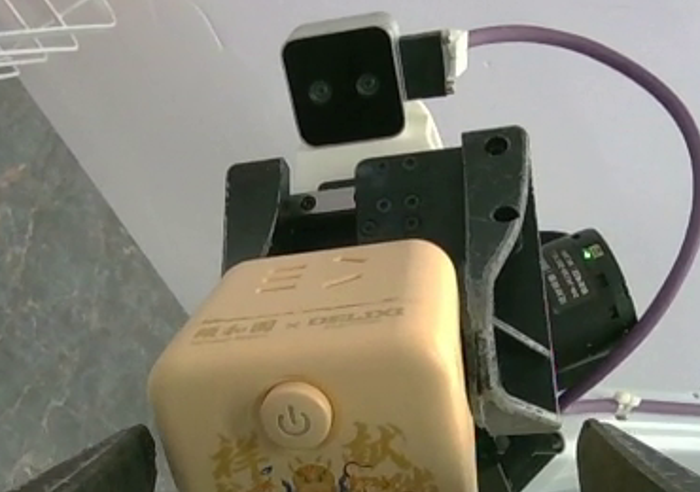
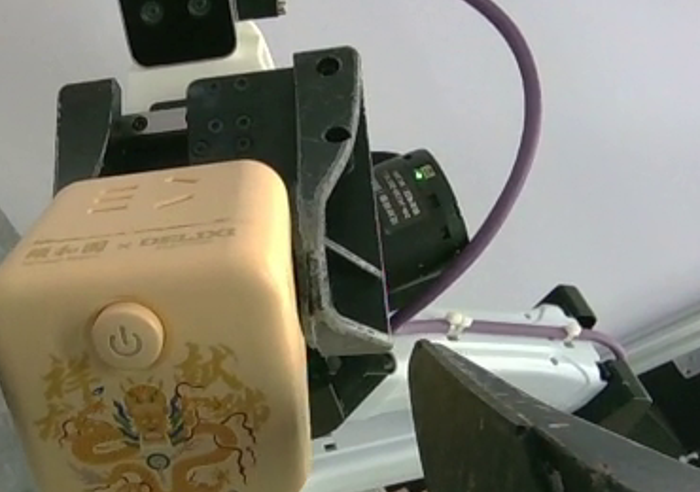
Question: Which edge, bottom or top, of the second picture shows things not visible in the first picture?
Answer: Bottom.

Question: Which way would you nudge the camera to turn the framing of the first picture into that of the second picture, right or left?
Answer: Right.

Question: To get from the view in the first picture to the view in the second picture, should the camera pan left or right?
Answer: Right.

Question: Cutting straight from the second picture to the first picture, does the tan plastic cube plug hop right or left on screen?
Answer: Right.

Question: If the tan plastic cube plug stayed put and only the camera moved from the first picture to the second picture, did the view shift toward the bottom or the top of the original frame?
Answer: The bottom.

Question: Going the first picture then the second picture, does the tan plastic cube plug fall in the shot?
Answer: No.

